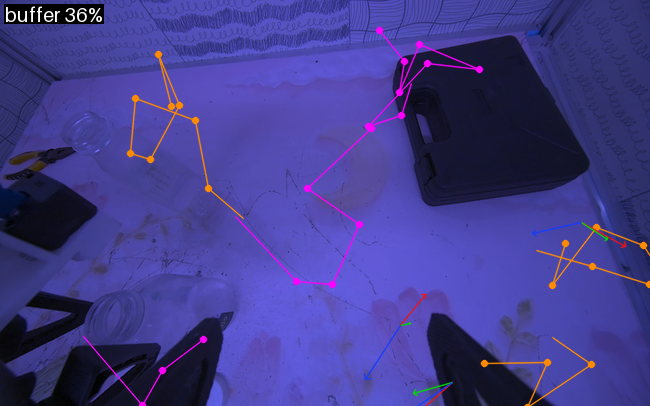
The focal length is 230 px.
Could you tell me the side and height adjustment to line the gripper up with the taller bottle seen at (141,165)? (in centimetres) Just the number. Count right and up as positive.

[-21.1, 0.2]

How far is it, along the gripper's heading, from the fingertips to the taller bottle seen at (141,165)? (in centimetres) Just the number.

18.6

